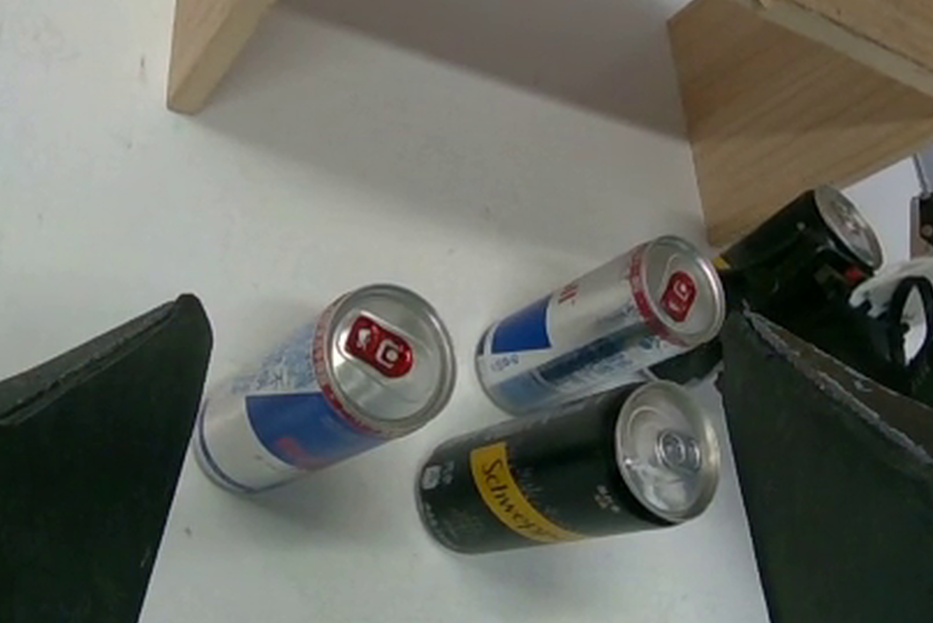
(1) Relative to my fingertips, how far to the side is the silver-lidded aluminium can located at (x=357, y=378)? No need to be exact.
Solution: Left: 0.04 m.
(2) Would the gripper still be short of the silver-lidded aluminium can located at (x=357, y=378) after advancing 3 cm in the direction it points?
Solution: Yes.
